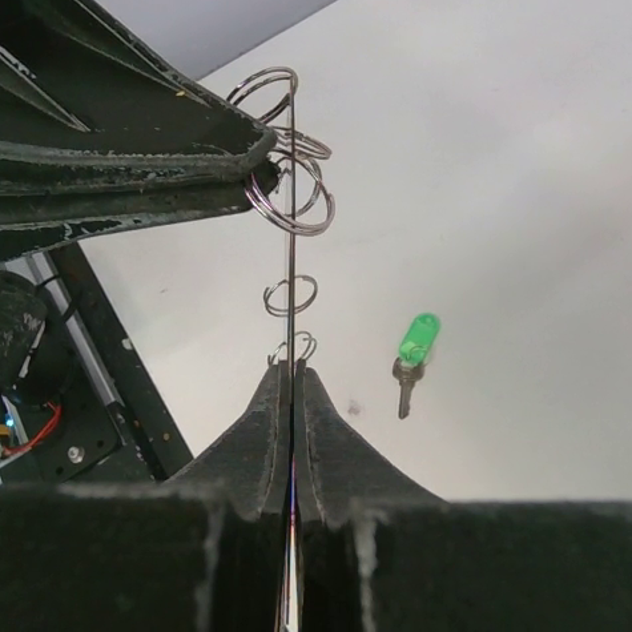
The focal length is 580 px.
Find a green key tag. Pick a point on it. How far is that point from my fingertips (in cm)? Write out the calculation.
Where the fingertips would meet: pixel (291, 378), depth: about 14.9 cm
Green key tag: pixel (419, 338), depth: about 48.6 cm
Forward = object depth - fingertip depth = 48.6 - 14.9 = 33.7 cm
Right of the fingertips: about 10.5 cm
Down from the fingertips: about 0.5 cm
Straight-line distance = sqrt(forward^2 + right^2 + down^2) = sqrt(33.7^2 + 10.5^2 + 0.5^2) = 35.3 cm
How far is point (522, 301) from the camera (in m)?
0.489
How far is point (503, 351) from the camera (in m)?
0.472
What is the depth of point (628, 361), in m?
0.453
